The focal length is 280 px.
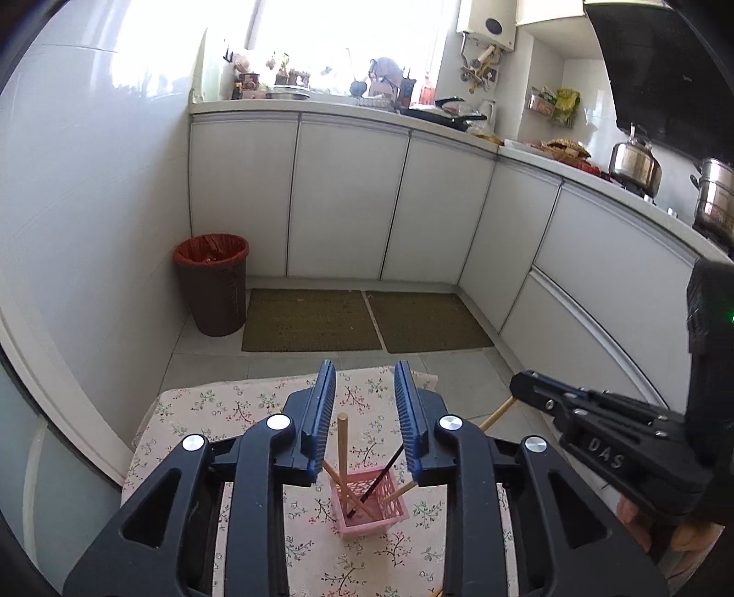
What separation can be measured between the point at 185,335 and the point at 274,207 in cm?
57.2

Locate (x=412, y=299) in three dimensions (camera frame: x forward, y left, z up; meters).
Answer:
(1.320, -0.210, 0.006)

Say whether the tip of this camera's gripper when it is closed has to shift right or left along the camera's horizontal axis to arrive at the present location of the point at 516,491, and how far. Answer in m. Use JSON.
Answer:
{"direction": "right", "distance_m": 0.042}

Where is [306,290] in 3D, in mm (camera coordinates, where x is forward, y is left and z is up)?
(1224, 268, 46)

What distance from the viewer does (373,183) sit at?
99.0 cm

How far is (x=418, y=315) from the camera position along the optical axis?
1219 mm

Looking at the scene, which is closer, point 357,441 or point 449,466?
point 449,466

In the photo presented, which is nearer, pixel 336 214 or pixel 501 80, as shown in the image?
pixel 336 214

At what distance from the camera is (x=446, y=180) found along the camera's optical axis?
1031mm

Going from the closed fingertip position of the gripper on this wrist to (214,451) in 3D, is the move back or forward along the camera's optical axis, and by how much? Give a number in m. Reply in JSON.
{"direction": "back", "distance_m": 0.063}

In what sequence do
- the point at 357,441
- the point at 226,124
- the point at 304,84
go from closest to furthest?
1. the point at 357,441
2. the point at 226,124
3. the point at 304,84

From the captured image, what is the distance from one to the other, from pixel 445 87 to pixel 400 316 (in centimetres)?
132.2

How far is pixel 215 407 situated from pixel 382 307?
88.9 centimetres

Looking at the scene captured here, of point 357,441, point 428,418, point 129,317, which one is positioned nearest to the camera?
point 428,418

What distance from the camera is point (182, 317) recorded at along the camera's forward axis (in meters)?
0.893

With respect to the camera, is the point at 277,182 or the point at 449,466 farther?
the point at 277,182

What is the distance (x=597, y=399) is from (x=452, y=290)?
4.245 ft

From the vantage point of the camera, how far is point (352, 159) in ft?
3.017

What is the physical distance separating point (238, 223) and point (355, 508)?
992mm

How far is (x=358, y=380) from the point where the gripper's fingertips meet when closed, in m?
0.405

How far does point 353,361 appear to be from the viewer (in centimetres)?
93.8

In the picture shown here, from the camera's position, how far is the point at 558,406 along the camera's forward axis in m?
0.117

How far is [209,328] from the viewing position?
882 millimetres

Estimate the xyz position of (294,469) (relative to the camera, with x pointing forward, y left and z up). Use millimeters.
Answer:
(63, 19, -44)

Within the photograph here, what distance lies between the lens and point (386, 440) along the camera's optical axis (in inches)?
17.15

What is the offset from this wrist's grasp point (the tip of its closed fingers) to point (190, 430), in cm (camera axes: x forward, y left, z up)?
(23.4, 29.3, -18.0)

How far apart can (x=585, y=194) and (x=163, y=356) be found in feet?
4.555
